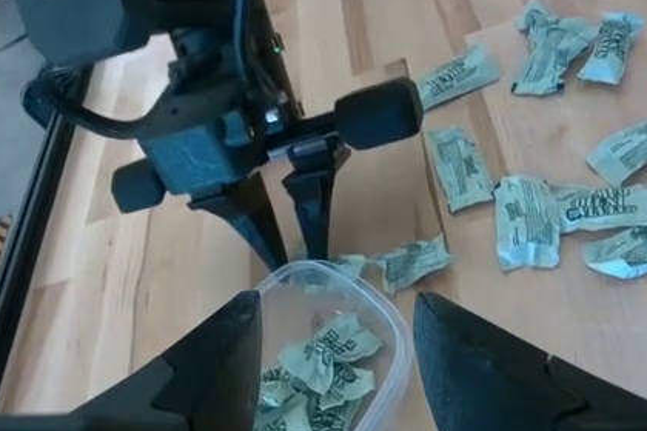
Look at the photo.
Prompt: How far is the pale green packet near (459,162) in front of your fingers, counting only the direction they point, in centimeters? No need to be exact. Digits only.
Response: 20

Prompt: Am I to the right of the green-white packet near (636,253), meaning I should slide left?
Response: no

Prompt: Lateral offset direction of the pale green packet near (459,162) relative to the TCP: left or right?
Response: right

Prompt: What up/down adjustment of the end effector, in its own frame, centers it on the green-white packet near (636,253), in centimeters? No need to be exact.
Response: down 4

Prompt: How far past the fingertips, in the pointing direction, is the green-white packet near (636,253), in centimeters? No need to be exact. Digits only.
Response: 12

